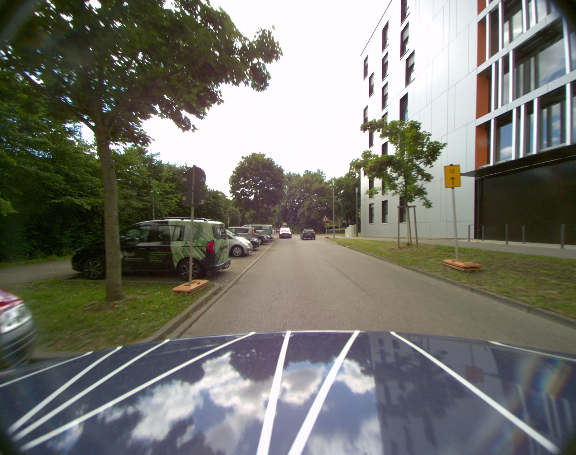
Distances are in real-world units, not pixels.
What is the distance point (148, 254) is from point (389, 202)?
19.2 m

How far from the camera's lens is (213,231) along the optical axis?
6.11 meters

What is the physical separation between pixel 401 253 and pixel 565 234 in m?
6.05

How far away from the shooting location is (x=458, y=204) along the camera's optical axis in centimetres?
1224

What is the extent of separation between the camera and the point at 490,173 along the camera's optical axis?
1044 cm

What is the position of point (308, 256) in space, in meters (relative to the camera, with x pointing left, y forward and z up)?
(-1.01, 10.49, -1.41)

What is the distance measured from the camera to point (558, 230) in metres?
8.15

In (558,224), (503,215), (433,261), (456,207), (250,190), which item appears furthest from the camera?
(250,190)

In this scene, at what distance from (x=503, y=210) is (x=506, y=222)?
582 mm

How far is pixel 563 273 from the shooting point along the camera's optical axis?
4.49 m

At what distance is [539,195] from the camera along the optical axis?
28.6 feet

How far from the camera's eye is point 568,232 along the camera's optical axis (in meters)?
7.89

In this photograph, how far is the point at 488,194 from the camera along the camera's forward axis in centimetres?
1066

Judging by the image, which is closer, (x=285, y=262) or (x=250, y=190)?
(x=285, y=262)

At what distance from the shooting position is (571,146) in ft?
22.7

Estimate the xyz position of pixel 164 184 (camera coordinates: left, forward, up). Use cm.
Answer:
(1082, 1750, 389)

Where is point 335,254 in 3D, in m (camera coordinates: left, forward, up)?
(-2.47, 10.92, -1.34)

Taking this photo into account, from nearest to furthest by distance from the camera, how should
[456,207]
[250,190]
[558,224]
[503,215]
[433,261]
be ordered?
[433,261] → [558,224] → [503,215] → [456,207] → [250,190]

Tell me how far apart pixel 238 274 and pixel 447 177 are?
23.1 feet

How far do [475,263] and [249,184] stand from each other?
85.4 ft

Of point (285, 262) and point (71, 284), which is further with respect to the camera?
point (285, 262)

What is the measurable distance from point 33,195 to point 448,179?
661 inches

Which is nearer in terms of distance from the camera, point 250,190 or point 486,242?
point 486,242
